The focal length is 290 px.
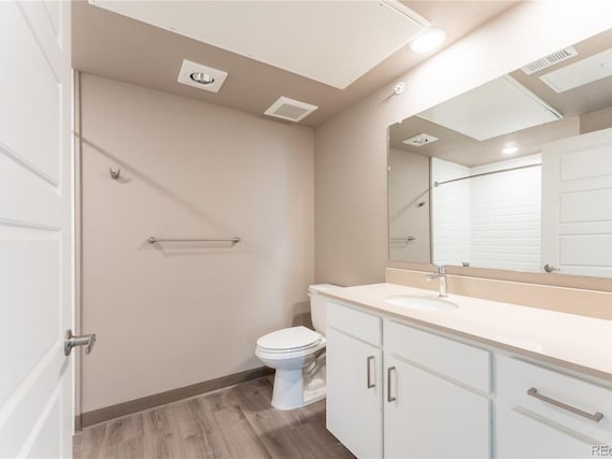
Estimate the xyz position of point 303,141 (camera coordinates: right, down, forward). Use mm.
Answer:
(-15, -836, 2760)

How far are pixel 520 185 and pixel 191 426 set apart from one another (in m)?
2.31

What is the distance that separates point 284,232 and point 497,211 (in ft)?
5.52

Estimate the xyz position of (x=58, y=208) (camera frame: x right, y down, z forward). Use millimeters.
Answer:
(-663, -58, 808)

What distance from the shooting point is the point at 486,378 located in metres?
0.90

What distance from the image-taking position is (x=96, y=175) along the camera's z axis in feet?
6.35

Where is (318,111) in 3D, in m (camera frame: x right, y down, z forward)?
(0.11, -0.98, 2.41)

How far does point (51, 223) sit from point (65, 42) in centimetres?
53

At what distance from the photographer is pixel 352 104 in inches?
90.3

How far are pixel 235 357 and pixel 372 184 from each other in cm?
174

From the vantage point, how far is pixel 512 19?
51.7 inches

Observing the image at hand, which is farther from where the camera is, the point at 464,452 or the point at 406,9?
the point at 406,9

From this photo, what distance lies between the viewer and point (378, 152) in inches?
81.4

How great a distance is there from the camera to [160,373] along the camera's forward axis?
82.7 inches

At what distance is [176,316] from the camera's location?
2161 mm

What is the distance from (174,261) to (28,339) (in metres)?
1.64

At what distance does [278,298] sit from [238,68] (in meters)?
1.79

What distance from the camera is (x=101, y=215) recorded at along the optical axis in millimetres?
1948

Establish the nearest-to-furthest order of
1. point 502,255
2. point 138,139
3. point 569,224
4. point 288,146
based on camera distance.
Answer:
point 569,224 < point 502,255 < point 138,139 < point 288,146

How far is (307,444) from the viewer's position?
1.66m

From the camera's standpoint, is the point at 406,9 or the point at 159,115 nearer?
the point at 406,9

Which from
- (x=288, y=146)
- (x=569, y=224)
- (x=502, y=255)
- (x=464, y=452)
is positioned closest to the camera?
(x=464, y=452)
